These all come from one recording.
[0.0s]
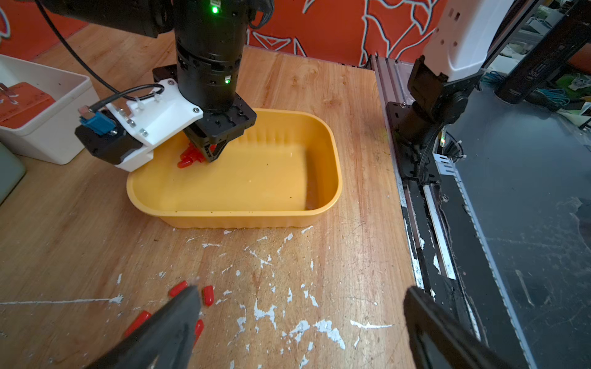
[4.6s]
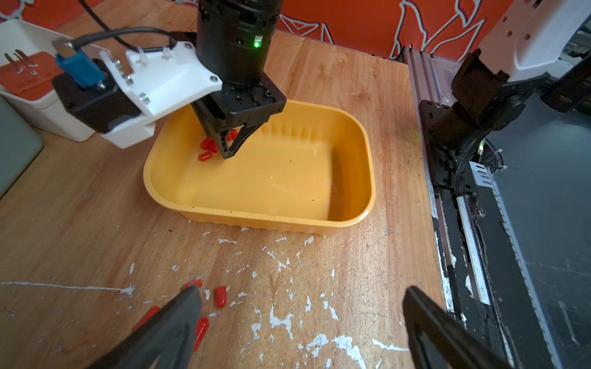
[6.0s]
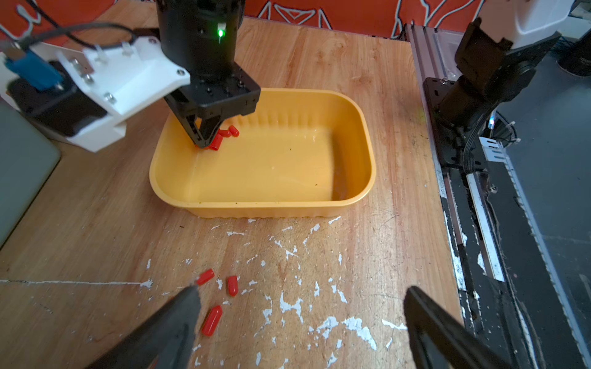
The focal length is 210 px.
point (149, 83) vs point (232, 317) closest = point (149, 83)
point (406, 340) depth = 8.4 inches
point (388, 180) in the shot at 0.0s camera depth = 14.1 inches
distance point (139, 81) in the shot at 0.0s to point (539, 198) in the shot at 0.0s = 31.0 inches
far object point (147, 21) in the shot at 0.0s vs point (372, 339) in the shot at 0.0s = point (372, 339) in the shot at 0.0s
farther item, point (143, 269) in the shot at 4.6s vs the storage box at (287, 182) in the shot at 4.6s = the storage box at (287, 182) in the shot at 4.6s
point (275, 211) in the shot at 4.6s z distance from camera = 10.7 inches
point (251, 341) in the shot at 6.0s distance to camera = 8.1 inches
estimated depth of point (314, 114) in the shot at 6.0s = 12.2 inches
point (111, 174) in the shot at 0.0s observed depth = 11.6 inches
